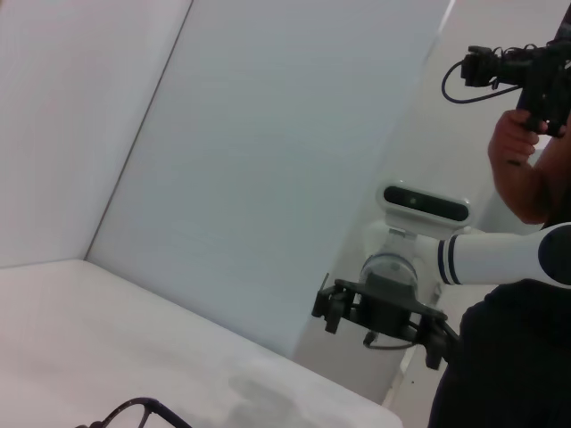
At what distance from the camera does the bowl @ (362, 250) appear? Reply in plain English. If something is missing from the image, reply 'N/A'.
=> N/A
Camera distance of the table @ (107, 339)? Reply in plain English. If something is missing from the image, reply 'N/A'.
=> The table @ (107, 339) sits about 662 mm away.
